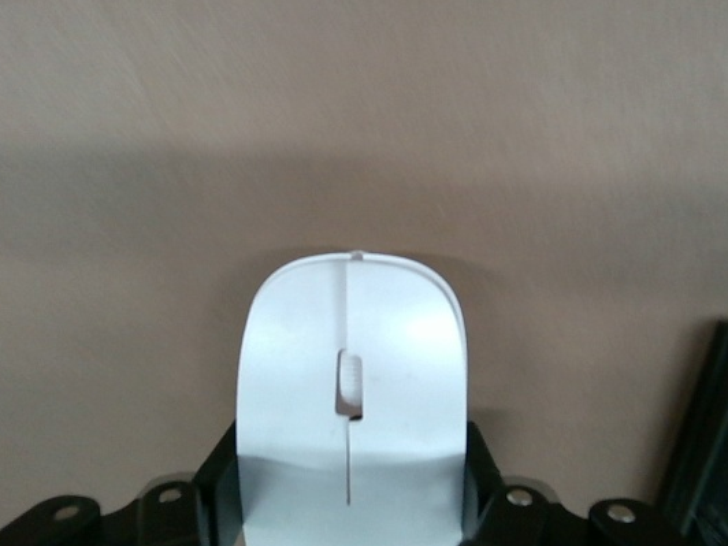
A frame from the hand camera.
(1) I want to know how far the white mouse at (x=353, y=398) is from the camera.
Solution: ~125 millimeters
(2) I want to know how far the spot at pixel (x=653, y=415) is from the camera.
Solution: ~150 millimeters
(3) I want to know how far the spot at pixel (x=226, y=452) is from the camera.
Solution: ~142 millimeters
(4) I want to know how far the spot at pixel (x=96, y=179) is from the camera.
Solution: ~151 millimeters
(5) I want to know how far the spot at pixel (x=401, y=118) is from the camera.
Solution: ~139 millimeters
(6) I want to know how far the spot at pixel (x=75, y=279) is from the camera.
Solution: ~158 millimeters
